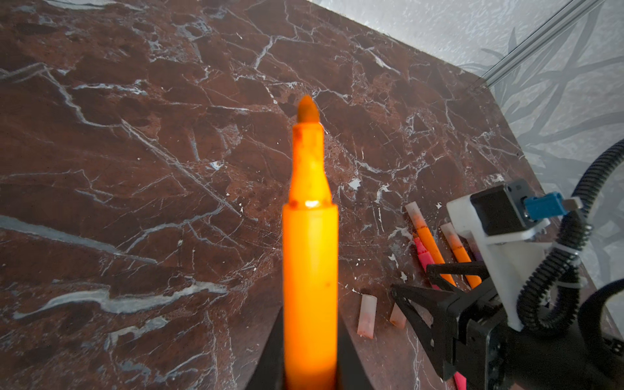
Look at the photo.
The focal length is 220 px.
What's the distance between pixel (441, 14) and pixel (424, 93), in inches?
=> 8.6
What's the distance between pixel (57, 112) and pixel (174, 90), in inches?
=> 3.8
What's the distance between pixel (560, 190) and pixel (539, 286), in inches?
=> 26.2
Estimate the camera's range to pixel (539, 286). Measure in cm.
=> 13.1
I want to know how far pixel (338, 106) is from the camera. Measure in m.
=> 0.345
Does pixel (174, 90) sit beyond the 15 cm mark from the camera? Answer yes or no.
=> yes
